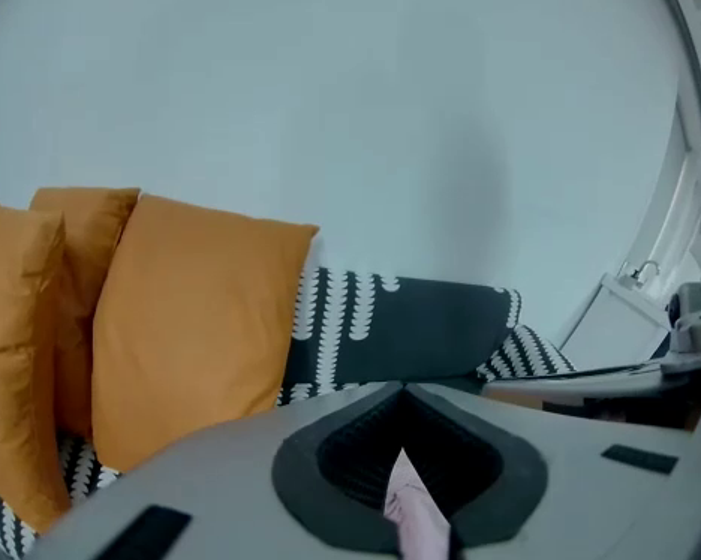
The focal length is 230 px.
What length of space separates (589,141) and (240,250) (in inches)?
42.10

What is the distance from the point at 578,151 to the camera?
0.444 meters

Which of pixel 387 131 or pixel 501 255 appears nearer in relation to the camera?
pixel 387 131

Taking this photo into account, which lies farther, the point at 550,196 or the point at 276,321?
the point at 550,196

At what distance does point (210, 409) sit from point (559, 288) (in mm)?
1170

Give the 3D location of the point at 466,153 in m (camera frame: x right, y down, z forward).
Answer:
(0.276, -0.318, 0.462)

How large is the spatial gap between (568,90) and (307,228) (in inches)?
33.77

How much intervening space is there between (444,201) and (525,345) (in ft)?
1.758

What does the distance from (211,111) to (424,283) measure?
25.11 inches

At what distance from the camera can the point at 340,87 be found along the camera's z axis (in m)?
0.379

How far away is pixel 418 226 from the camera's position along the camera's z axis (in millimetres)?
537

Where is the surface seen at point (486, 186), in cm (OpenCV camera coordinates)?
(35.5, -25.5, 50.3)

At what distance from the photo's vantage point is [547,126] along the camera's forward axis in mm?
414

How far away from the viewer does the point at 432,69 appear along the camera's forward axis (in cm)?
36.0

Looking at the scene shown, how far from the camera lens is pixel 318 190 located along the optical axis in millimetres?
477

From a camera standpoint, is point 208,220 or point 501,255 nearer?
point 208,220

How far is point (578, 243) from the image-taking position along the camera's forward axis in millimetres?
617

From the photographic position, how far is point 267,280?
0.386 meters

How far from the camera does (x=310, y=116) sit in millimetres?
404

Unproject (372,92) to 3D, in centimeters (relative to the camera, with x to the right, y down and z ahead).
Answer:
(2.8, -39.2, 38.7)

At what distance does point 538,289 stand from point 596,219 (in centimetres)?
42.3
